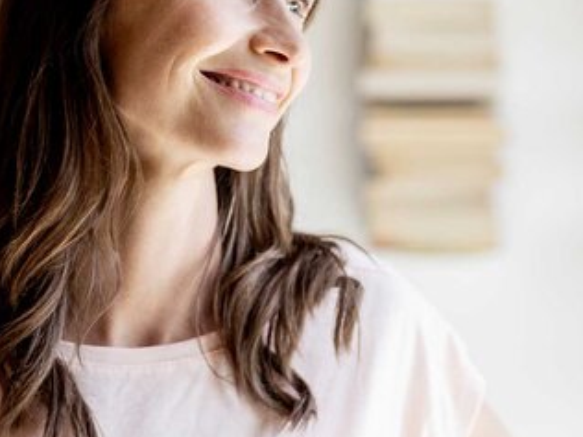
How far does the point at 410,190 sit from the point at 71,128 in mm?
1699

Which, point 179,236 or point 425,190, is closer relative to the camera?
point 179,236

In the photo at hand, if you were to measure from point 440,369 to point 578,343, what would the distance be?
1.66 metres

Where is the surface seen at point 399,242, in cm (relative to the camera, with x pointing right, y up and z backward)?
(19, -4, -299)

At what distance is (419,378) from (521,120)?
5.48ft

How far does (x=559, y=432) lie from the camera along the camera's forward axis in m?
3.05

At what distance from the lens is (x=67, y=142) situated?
1.33 m

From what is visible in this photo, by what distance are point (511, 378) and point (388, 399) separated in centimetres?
170

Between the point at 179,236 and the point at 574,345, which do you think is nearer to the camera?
the point at 179,236

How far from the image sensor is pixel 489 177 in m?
2.96

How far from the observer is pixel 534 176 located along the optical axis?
3032 millimetres

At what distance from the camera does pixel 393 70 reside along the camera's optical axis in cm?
297

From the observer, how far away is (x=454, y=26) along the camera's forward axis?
9.71 feet

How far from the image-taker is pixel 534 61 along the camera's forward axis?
302 centimetres

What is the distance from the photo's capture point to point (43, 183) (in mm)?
1345

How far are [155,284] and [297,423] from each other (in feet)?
0.55

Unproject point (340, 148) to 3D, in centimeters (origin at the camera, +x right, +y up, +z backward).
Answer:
(9, 13, -305)

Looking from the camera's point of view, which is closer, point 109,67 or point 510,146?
point 109,67

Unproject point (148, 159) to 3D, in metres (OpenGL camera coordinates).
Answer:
(-0.12, 0.05, -1.34)

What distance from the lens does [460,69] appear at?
296cm

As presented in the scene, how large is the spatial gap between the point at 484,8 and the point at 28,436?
183 centimetres
